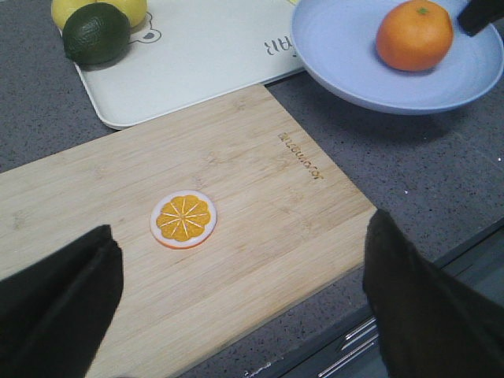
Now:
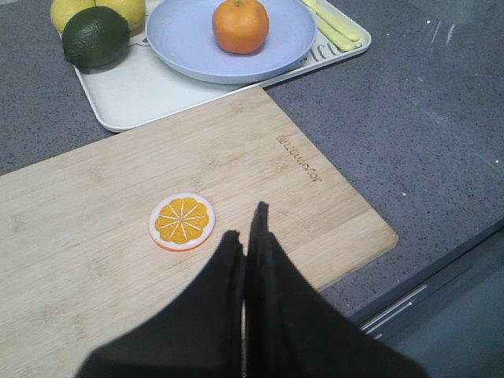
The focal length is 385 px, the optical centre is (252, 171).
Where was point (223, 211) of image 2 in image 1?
[224, 209]
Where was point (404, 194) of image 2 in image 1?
[406, 192]
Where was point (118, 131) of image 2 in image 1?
[119, 129]
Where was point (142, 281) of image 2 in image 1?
[143, 279]
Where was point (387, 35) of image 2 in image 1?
hidden
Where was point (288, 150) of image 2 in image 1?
[290, 147]
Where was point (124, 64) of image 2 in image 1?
[124, 61]
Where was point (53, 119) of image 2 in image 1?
[53, 116]
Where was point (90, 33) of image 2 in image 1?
[90, 30]
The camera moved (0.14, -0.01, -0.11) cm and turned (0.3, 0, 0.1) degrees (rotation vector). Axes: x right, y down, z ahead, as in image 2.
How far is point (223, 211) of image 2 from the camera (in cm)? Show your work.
Match in image 1: (224, 209)
Lens distortion: small
Corrected for the turn = (224, 209) rotated by (-0.3, 0, -0.1) degrees = (224, 211)
Disparity in x = 224 − 223 = 1 px, too small to triangulate
Depth ≈ 35.0 cm
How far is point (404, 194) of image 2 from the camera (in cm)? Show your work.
Match in image 1: (406, 192)
Lens distortion: small
Corrected for the turn = (406, 192) rotated by (-0.3, 0, -0.1) degrees = (406, 194)
Disparity in x = 406 − 404 = 2 px, too small to triangulate
Depth ≈ 37.8 cm
